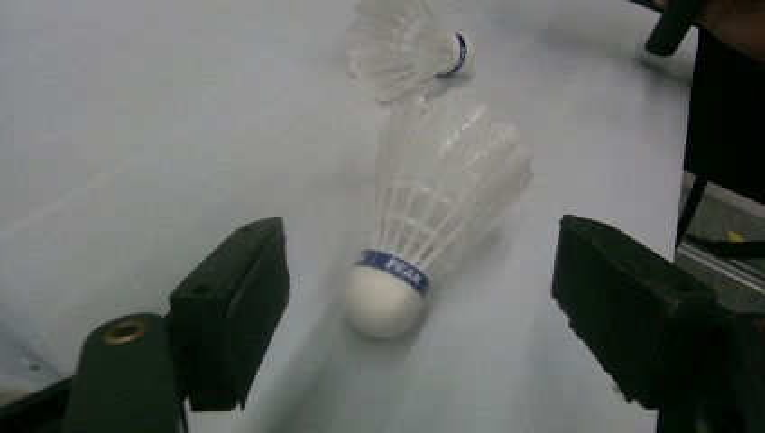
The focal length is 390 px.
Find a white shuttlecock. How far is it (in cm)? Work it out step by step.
Location: (455, 175)
Opposite edges: (346, 281), (488, 113)
Apparent size = √((488 − 346)² + (281 − 113)²) = 220 px
Physical size ≈ 7.5 cm
Distance from the camera = focal length × physical size / apparent size = 390 × 7.5 / 220 = 13.3 cm
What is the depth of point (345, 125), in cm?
21.4
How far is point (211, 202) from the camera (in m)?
0.17
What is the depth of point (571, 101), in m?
0.28
